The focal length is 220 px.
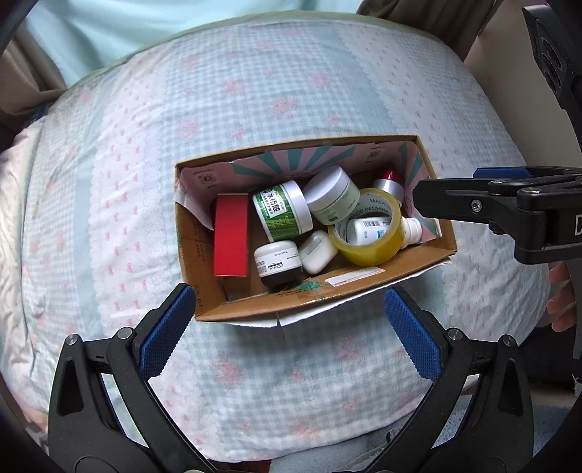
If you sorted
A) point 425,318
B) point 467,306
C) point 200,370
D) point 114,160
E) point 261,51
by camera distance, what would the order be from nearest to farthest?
point 425,318
point 200,370
point 467,306
point 114,160
point 261,51

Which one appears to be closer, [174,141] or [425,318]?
[425,318]

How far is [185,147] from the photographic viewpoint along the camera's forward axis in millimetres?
332

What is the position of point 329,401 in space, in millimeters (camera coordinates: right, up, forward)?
(57, -270, 255)

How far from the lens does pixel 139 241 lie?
11.68 inches

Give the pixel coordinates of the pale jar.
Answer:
(332, 199)

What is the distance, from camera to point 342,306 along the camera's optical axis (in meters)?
0.297

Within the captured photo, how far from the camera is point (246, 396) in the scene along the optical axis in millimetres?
253

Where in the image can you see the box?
(255,304)

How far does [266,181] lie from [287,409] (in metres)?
0.344

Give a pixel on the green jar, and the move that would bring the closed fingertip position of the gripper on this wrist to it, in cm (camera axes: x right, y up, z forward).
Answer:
[281,214], offset (-1.0, 4.5, 12.3)

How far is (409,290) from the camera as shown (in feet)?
1.000

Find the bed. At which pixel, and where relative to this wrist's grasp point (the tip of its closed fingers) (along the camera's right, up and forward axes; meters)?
[255,108], offset (-0.062, 0.234, 0.222)

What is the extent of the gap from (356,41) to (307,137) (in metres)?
0.358

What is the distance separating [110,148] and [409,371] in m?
0.687

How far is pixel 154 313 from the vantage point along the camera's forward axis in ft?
0.269

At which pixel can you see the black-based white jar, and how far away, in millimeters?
(279, 259), 256 millimeters

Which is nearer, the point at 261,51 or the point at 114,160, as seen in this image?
the point at 114,160

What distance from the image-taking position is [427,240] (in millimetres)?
275

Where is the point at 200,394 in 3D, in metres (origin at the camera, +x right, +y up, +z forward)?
(-0.139, -0.264, 0.250)

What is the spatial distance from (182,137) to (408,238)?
0.394 meters

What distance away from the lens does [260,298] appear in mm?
254

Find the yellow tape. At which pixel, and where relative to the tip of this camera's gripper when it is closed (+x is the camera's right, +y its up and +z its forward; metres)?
(367,249), offset (0.088, 0.004, 0.117)
